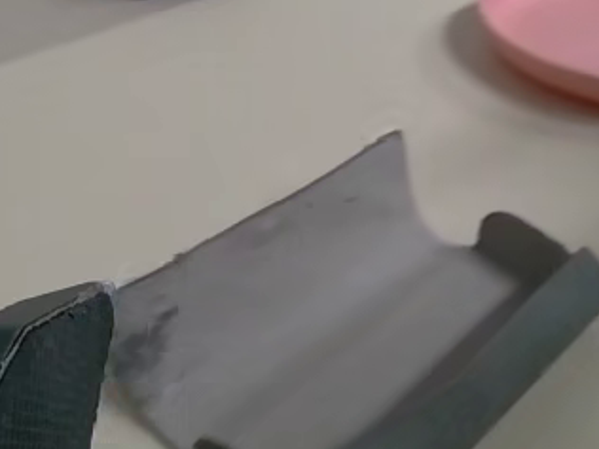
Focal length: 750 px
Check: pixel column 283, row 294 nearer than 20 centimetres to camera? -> No.
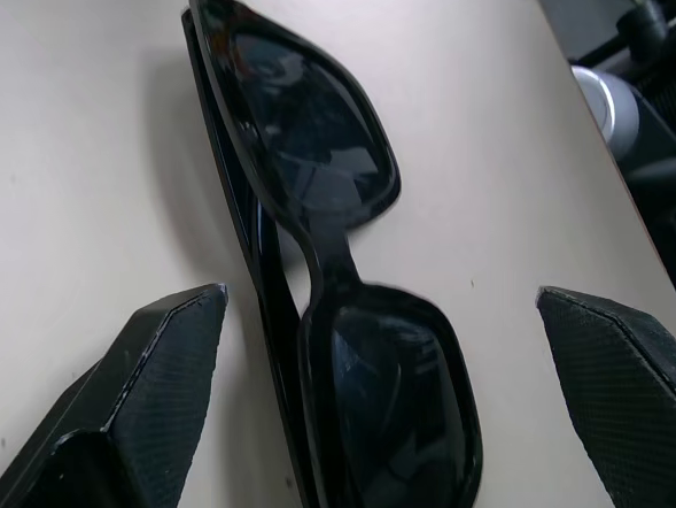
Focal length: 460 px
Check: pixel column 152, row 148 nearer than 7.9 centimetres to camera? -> No.
